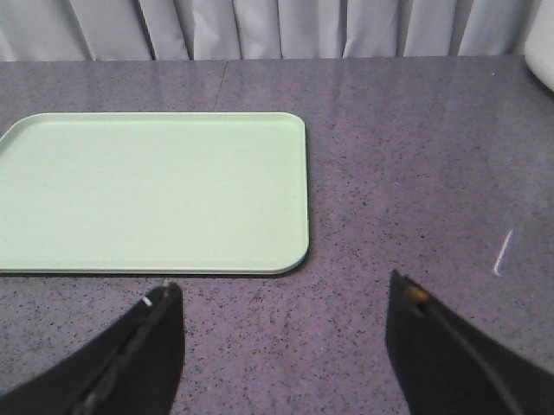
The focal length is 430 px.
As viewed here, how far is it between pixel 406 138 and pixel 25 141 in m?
0.48

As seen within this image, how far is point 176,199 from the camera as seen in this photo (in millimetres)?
449

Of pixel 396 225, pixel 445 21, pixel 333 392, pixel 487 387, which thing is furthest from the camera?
pixel 445 21

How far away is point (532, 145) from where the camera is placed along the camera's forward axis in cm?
51.6

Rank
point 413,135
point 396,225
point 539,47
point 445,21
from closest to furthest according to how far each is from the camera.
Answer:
point 396,225
point 413,135
point 539,47
point 445,21

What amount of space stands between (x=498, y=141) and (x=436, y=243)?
205 mm

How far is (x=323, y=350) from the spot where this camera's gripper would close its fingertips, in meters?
0.23

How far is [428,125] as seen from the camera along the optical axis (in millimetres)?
556

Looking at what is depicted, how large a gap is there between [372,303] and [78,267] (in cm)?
25.5

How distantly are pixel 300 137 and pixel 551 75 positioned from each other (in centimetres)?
35.2

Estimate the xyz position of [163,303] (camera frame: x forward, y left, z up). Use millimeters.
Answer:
(101, 26, -25)

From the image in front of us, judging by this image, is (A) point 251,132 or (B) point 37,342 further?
(A) point 251,132

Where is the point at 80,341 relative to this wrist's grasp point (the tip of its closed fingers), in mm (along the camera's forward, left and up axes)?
(222, 156, -81)

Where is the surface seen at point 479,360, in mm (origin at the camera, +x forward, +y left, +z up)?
(74, -35, -28)

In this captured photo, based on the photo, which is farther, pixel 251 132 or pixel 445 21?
pixel 445 21

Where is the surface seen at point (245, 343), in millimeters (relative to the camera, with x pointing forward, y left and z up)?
(330, 22, -113)

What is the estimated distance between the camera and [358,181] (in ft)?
1.55

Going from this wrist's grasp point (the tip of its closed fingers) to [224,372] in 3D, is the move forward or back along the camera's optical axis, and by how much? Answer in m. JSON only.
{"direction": "forward", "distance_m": 0.198}

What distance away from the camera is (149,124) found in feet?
1.85

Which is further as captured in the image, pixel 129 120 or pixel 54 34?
pixel 54 34

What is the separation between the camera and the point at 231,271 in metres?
0.37

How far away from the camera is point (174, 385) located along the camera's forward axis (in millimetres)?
108

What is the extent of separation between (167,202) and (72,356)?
37.3 centimetres

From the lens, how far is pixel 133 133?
0.55 metres

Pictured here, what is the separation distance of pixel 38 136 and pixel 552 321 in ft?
1.94

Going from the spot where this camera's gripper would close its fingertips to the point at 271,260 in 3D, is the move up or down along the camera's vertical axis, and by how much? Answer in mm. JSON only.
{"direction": "down", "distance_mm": 26}

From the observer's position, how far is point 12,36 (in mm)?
727
